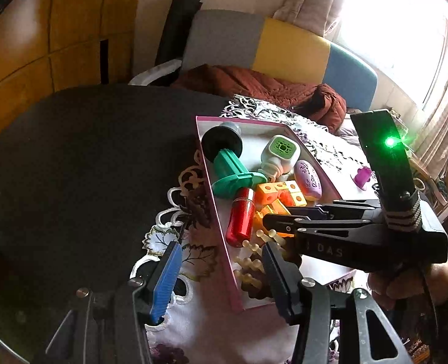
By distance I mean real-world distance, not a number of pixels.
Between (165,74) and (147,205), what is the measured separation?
0.774 metres

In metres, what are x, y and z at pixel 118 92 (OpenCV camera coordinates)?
(-0.299, -0.262, 0.437)

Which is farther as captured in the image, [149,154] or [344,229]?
[149,154]

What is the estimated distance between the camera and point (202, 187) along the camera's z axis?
9.74 inches

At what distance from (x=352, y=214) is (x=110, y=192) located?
282mm

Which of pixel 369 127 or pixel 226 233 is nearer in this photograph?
pixel 369 127

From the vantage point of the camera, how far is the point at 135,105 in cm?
38.4

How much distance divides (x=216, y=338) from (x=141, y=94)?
0.532m

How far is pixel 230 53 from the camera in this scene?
2.713ft

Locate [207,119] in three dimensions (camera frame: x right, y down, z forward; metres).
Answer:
(-0.029, -0.111, 0.323)

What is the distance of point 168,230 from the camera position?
0.194 m

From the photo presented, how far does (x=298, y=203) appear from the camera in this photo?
230mm

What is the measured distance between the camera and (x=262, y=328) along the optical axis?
0.452ft

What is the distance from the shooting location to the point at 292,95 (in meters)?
0.701

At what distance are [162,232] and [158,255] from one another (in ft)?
0.091

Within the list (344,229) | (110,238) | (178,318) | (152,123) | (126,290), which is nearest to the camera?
(126,290)

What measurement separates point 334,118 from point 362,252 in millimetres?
750

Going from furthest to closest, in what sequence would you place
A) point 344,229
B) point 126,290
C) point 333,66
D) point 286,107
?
point 333,66 > point 286,107 > point 344,229 > point 126,290

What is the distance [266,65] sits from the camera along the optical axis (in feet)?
2.734

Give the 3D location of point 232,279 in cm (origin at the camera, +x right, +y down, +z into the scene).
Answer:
(0.7, 8.2, 14.6)

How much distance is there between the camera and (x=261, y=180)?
23.7 centimetres

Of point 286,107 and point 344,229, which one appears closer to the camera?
point 344,229

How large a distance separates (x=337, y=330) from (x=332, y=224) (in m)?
0.142
